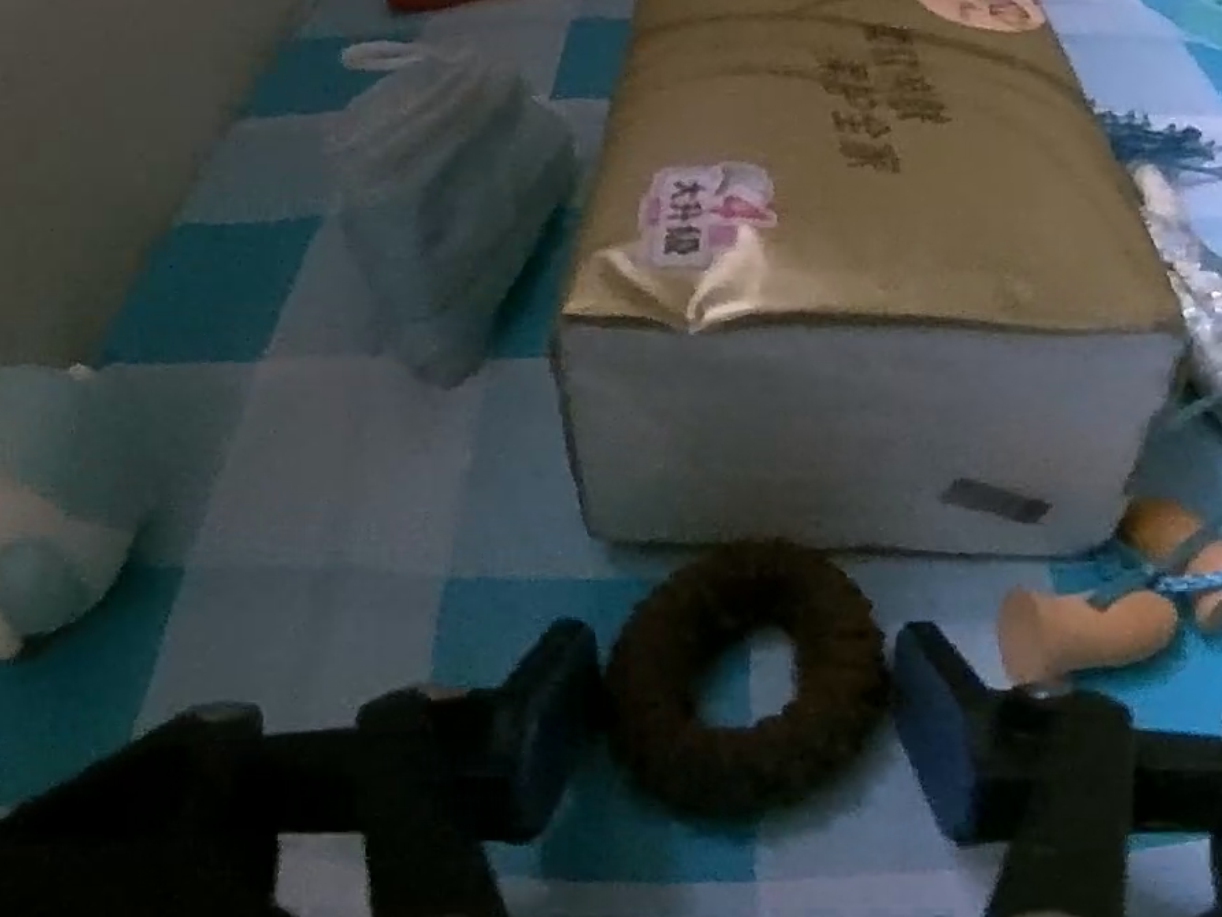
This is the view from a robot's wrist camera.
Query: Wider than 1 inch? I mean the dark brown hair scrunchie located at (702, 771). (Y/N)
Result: Y
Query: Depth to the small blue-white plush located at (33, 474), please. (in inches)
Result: 5.6 inches, roughly.
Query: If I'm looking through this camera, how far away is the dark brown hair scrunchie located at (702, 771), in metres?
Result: About 0.140 metres.
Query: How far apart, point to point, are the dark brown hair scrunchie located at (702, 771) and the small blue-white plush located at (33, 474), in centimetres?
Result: Roughly 12.2 centimetres.
